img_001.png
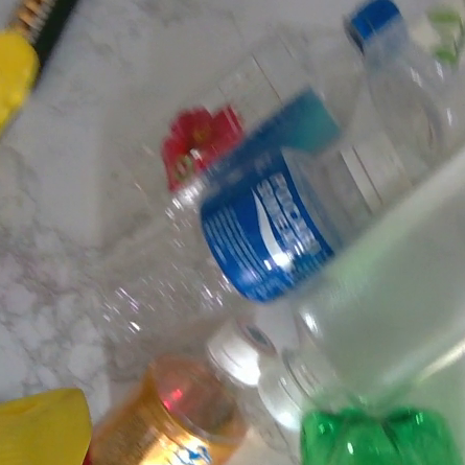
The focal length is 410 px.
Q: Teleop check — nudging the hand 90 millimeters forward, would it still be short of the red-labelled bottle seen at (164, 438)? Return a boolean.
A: false
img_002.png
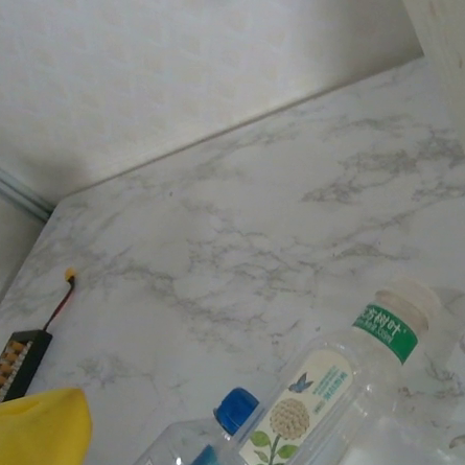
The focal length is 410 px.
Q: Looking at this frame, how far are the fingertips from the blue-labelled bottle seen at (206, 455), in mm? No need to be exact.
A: 206 millimeters
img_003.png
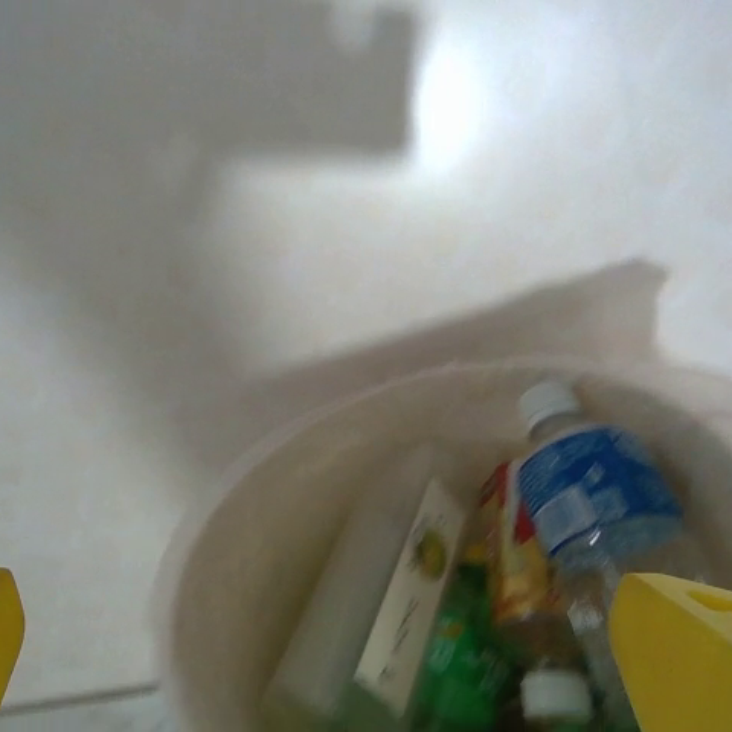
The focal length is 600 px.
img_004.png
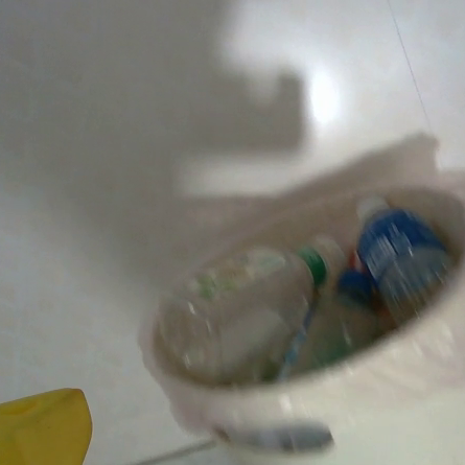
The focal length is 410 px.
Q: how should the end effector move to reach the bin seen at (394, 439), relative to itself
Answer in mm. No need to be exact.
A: right by 55 millimeters, then down by 111 millimeters, then forward by 90 millimeters
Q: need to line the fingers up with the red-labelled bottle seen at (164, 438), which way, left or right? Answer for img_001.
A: left
